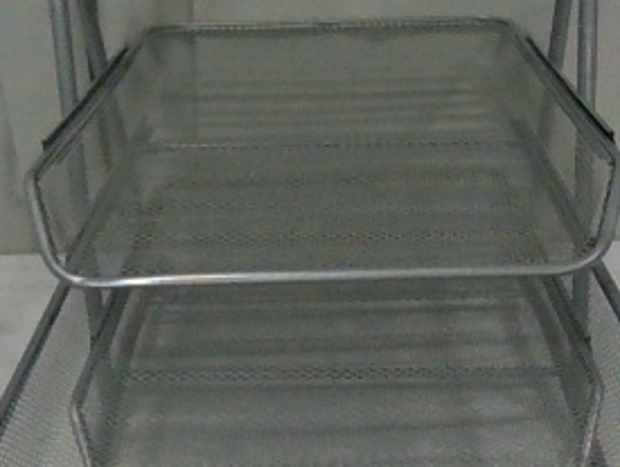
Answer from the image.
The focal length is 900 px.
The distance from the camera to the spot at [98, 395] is 0.47 metres.
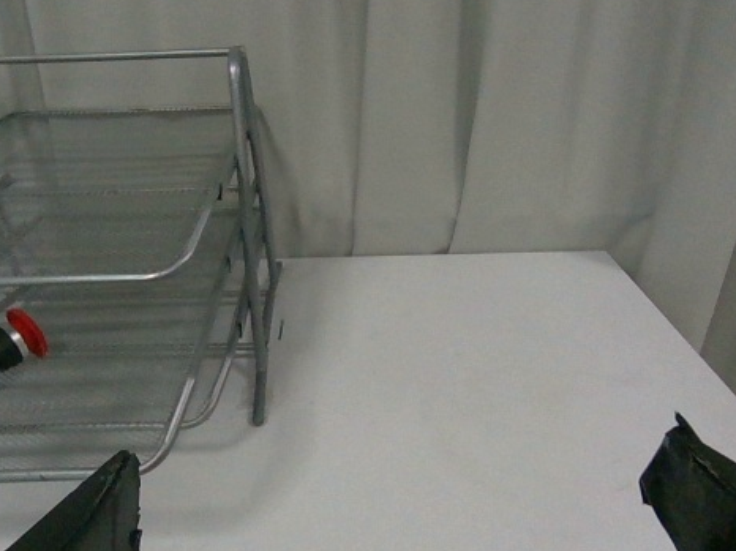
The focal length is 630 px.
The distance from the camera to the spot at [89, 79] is 0.62 metres.
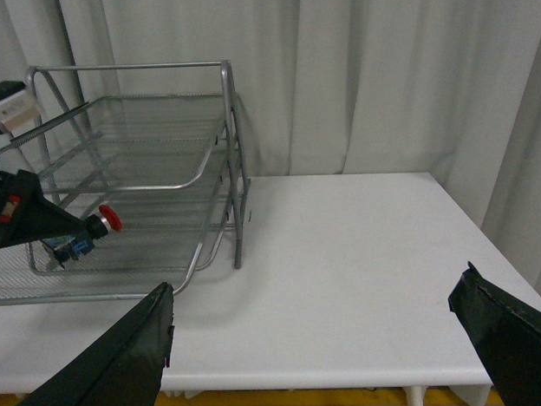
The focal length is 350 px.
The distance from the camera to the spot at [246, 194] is 0.68 metres.
